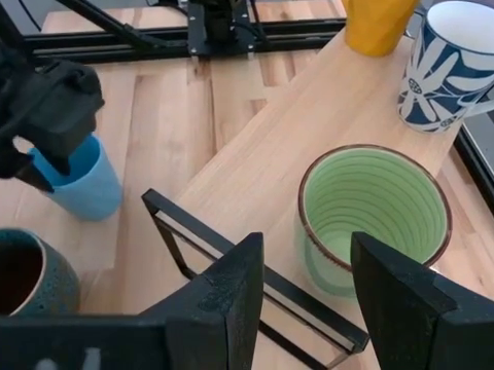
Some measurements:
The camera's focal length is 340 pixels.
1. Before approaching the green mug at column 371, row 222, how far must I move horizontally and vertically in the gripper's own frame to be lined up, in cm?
5.9 cm right / 5.8 cm down.
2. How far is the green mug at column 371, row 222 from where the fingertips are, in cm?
15.6 cm.
